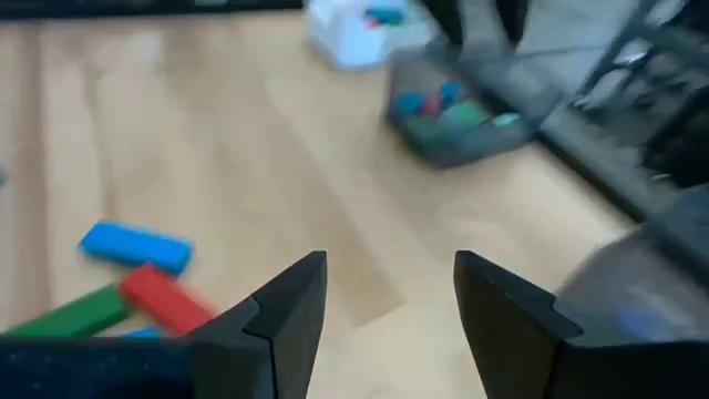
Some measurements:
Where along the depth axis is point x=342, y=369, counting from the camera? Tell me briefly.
It's roughly 0.255 m from the lens.
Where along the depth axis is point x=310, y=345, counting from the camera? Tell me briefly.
It's roughly 0.085 m from the lens.
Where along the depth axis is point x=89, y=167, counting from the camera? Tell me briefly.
It's roughly 0.340 m from the lens.
